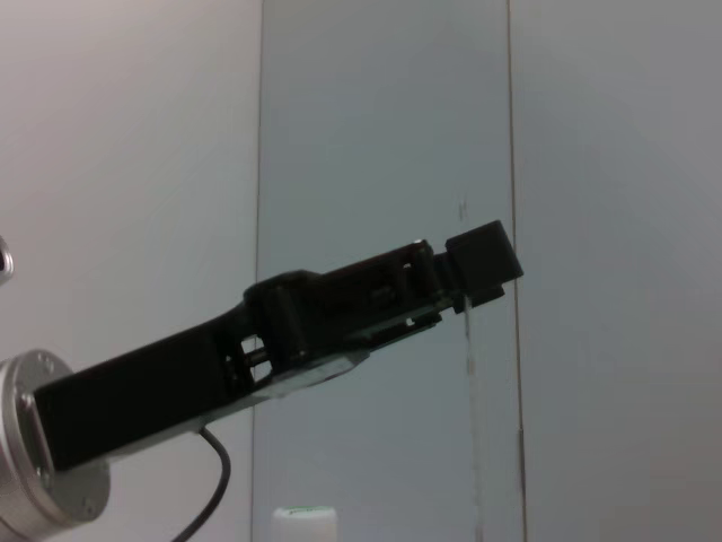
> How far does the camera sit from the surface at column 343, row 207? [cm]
about 76.9 centimetres
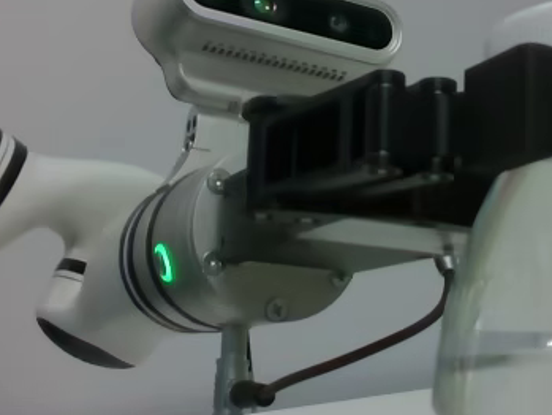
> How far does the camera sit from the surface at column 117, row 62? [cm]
about 72.3 centimetres
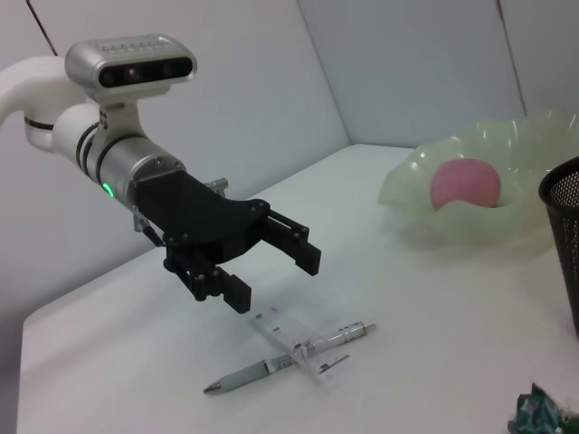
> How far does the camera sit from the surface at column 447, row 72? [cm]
about 69.0 centimetres
